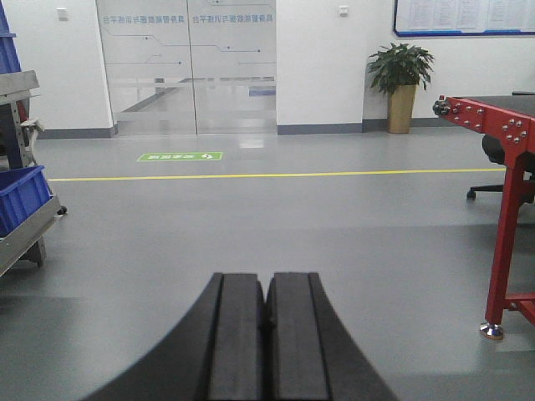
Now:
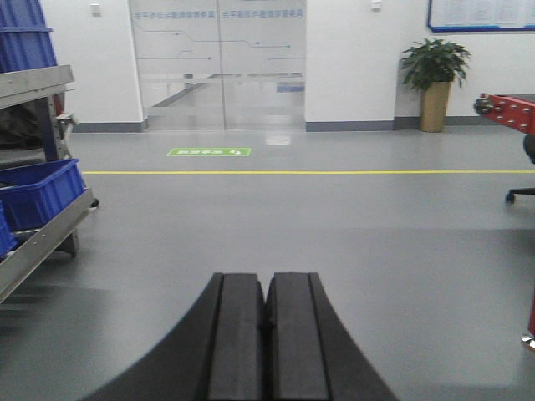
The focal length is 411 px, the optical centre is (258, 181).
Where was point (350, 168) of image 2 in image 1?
[321, 170]
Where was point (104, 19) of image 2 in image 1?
[70, 24]
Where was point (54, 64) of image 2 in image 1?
[18, 70]
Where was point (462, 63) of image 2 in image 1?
[426, 66]
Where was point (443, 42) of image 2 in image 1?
[408, 46]
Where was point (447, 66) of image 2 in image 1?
[412, 70]
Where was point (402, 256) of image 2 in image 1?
[370, 254]
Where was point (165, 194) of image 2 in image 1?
[136, 199]
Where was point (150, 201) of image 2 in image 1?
[120, 207]
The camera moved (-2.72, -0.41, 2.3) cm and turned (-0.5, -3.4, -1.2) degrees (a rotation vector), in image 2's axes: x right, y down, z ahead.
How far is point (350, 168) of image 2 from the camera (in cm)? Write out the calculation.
Same point in image 1: (321, 170)
Lens distortion: small
With the camera's turn undone = (321, 170) rotated by (0.5, 3.4, 1.2) degrees = (346, 168)
Parallax in x = 346 - 350 = -4 px, too small to triangulate
Estimated depth ≈ 319.2 cm
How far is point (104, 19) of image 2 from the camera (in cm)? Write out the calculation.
Same point in image 1: (70, 24)
Lens distortion: small
With the camera's turn undone = (70, 24) rotated by (0.5, 3.4, 1.2) degrees = (101, 20)
Parallax in x = 101 - 104 = -3 px, too small to triangulate
Estimated depth ≈ 416.9 cm
